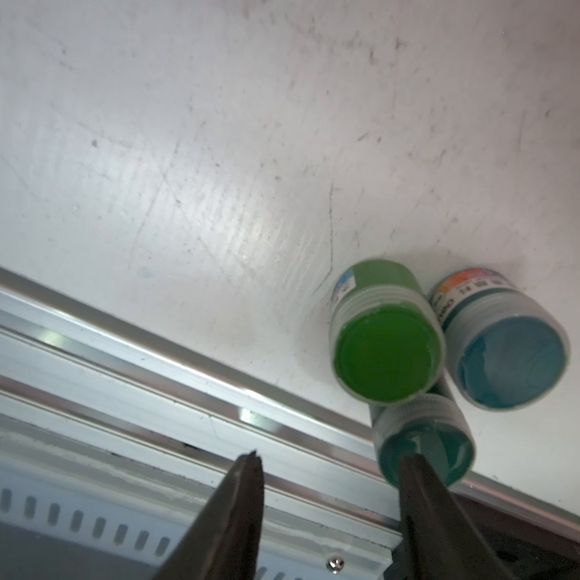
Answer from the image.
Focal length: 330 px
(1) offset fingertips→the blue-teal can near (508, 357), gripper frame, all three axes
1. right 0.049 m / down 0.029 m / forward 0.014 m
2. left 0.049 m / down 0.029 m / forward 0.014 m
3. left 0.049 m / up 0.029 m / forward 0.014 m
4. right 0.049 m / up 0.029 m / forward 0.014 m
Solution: 4
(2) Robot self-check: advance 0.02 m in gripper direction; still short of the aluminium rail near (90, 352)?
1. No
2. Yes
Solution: 2
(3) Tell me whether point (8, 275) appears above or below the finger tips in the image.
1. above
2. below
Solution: 1
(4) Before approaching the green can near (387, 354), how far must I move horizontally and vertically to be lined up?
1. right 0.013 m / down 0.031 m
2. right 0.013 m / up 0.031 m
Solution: 2
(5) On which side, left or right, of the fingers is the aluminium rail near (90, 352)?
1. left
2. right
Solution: 1
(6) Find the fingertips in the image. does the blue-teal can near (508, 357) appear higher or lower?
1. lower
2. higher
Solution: 2
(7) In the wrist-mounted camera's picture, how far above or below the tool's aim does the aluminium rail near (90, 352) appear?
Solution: Up 0.009 m
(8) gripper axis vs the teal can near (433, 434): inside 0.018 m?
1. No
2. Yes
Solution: 1
